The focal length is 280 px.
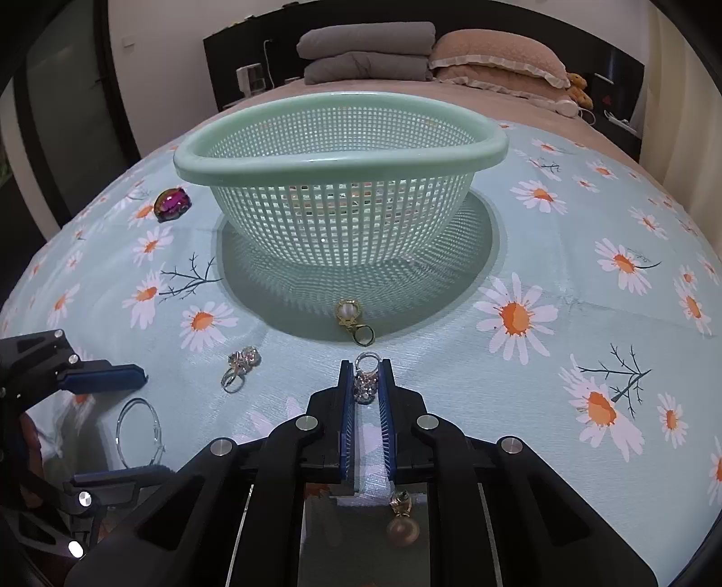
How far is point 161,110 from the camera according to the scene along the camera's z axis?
1161 mm

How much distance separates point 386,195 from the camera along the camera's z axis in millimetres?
101

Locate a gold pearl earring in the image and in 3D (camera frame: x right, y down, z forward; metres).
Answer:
(350, 314), at (-0.005, 0.007, 0.146)

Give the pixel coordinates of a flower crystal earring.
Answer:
[242, 366]

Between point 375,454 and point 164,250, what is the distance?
0.228 meters

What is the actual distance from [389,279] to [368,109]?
175 mm

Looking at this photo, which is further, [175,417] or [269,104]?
[269,104]

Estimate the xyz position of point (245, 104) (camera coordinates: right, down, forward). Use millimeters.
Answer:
(-423, -722, 771)

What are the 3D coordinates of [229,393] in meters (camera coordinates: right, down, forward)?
(-0.061, 0.044, 0.115)

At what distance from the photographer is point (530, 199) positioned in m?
0.203

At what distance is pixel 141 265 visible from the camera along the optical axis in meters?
0.188

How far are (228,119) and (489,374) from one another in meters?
0.247

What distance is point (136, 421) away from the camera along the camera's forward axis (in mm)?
102

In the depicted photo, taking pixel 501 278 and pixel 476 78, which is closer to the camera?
pixel 501 278

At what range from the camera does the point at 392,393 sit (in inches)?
3.77

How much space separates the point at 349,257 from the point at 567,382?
13.4 cm

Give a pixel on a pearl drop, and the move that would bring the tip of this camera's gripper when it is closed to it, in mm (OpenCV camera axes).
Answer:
[402, 526], offset (14, 44, -55)

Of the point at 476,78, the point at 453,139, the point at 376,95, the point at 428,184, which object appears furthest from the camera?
the point at 476,78

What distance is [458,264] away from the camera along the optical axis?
0.159 m

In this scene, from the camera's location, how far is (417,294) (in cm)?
15.1

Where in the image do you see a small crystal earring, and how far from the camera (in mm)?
[367,384], 119 mm
